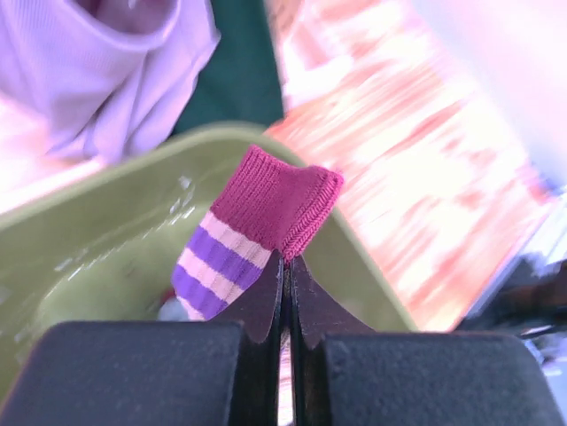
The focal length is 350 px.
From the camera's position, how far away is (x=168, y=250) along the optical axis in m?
0.367

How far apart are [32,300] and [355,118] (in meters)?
0.466

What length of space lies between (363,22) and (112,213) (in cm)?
55.4

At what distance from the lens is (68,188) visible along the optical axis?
0.708 feet

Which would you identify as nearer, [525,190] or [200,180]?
[200,180]

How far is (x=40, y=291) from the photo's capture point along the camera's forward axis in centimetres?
30.2

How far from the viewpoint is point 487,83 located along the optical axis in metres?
0.671

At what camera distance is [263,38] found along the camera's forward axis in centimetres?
34.5

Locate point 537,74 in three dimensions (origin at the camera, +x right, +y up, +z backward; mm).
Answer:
(439, 250, -605)

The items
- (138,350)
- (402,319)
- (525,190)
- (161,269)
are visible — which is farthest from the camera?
(525,190)

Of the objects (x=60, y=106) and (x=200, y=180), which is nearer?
(x=60, y=106)

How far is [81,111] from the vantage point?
0.875ft

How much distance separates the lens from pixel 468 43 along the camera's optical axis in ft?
2.158

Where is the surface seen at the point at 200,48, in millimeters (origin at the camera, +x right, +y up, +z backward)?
(-77, 145, -298)

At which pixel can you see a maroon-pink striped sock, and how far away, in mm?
(270, 202), 157 mm

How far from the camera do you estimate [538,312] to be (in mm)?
459

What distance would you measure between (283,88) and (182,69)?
148mm

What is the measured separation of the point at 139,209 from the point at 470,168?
1.785ft
